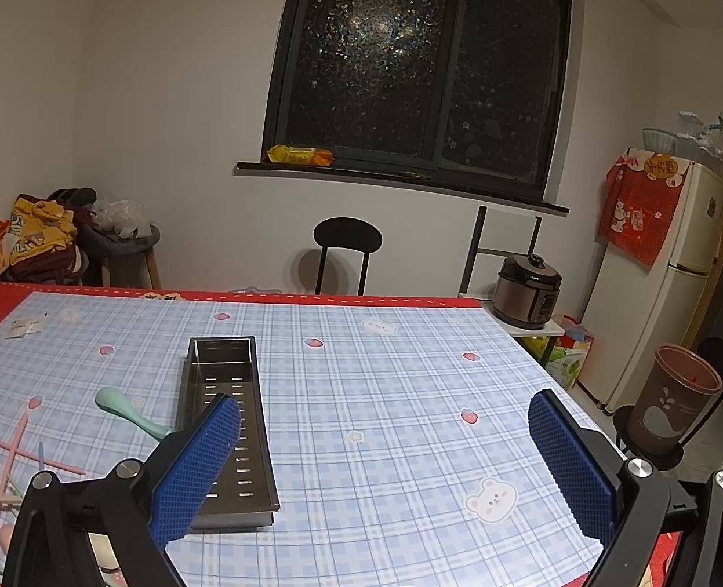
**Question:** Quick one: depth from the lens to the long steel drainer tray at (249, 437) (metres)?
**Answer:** 0.38 metres or so.

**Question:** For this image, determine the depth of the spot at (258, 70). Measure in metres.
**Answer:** About 1.11 metres.

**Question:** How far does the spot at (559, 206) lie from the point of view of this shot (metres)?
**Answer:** Maybe 1.59 metres.

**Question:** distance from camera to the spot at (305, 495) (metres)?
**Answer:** About 0.32 metres from the camera.

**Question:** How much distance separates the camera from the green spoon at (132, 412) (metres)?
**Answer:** I'd estimate 0.36 metres.

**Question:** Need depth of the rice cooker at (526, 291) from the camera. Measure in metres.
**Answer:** It's about 1.32 metres away.

